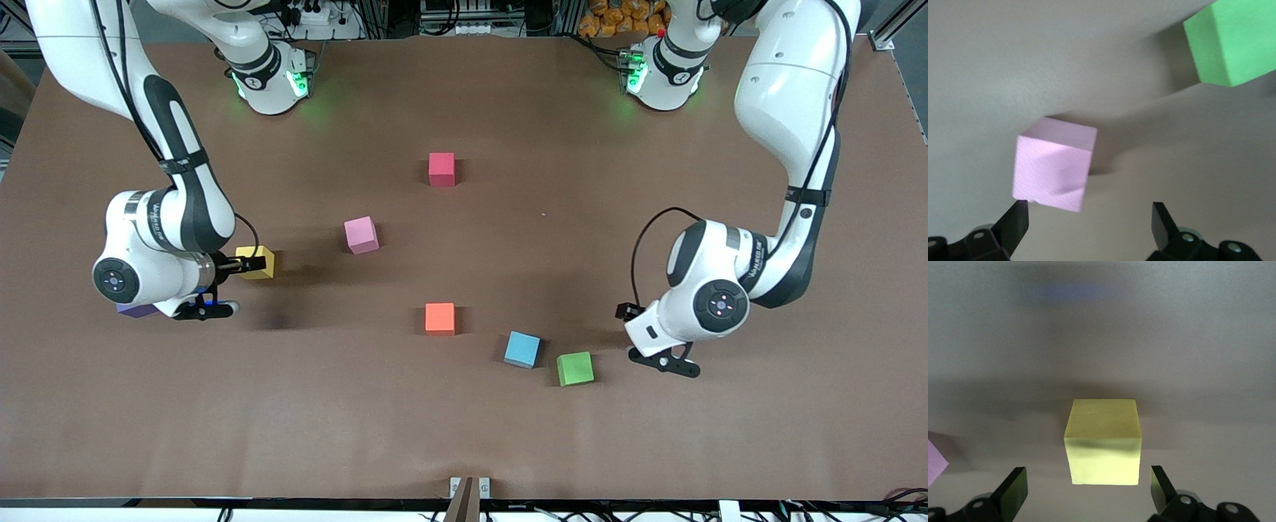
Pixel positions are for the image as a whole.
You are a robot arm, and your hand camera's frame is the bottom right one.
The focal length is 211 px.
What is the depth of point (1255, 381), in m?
0.20
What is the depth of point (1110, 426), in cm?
17.9
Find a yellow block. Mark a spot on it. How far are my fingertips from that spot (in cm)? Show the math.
Where the fingertips would meet: pixel (1089, 468), depth ≈ 16.4 cm
Yellow block: pixel (1103, 440), depth ≈ 16.8 cm
Ahead = object depth - fingertip depth = 16.8 - 16.4 = 0.4 cm
Right of the fingertips ≈ 1.1 cm
Down from the fingertips ≈ -2.1 cm
Distance = sqrt(ahead^2 + right^2 + down^2) = sqrt(0.4^2 + 1.1^2 + (-2.1)^2) = 2.4 cm
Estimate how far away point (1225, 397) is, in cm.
20.8
